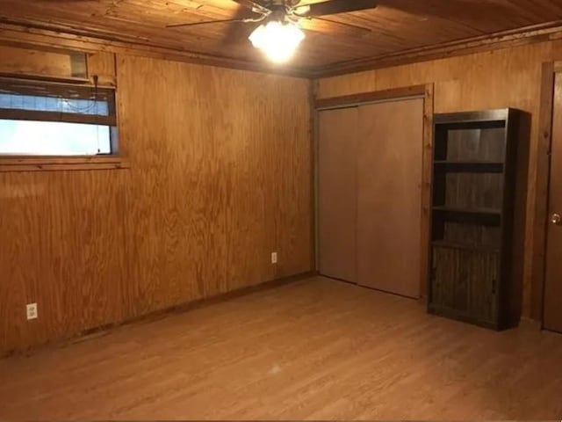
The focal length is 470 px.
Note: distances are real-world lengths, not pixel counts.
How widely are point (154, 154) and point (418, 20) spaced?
7.56ft

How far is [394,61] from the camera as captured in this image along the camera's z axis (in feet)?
14.5

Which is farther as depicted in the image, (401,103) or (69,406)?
(401,103)

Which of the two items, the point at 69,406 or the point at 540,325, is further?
the point at 540,325

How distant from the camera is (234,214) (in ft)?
15.1

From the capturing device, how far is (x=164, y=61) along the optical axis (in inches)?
156

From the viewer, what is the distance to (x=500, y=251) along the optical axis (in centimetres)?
365

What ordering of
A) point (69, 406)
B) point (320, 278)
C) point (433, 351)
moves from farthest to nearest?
point (320, 278), point (433, 351), point (69, 406)

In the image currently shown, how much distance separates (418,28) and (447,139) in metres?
1.07

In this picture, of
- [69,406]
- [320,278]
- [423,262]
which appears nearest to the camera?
[69,406]

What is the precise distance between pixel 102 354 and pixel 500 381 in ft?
8.71

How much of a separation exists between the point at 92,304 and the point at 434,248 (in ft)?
9.39

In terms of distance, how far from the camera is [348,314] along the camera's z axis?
4.11 metres

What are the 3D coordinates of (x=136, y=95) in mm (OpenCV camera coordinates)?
(-1173, -938, 3822)

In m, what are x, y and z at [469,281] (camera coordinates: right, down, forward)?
(1.55, 0.58, 3.87)

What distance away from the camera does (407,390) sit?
2766 millimetres

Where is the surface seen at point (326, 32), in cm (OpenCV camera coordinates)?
(34, -134, 352)

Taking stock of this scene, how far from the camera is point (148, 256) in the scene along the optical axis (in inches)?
158

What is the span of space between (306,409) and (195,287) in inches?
80.5

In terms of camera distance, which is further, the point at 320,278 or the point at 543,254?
the point at 320,278

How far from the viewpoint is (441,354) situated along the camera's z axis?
3260 mm

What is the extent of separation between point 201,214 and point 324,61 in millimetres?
1929

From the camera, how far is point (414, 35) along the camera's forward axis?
3.68 meters
